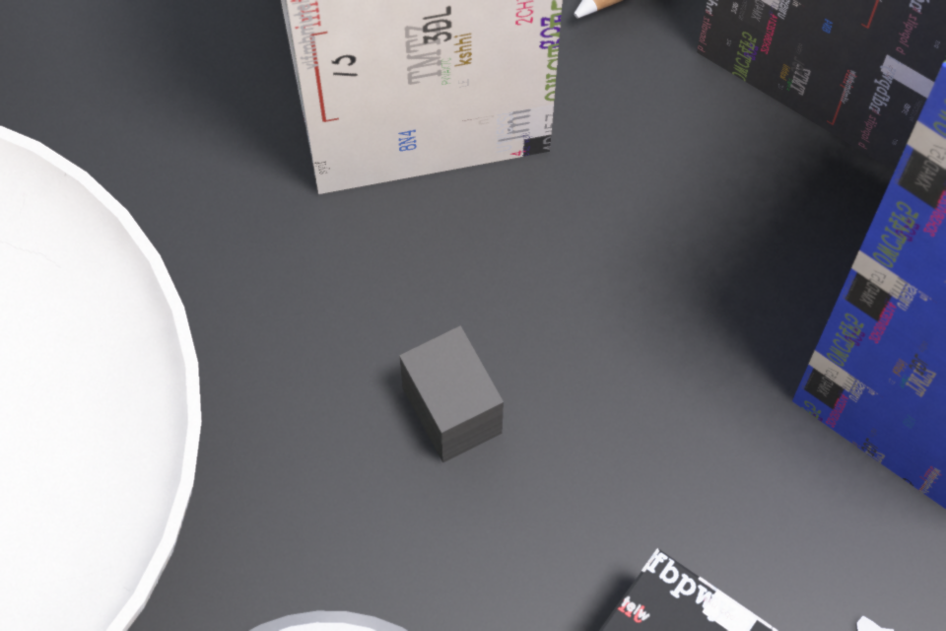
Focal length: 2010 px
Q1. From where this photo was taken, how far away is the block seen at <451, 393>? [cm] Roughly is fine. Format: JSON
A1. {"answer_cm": 54}

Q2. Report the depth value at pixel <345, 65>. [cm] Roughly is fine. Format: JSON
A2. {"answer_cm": 52}

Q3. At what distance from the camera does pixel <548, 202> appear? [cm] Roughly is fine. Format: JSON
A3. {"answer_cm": 59}

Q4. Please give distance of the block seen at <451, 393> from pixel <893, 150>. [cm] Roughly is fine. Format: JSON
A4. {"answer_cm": 15}

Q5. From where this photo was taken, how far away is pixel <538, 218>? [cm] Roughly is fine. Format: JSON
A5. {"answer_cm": 58}

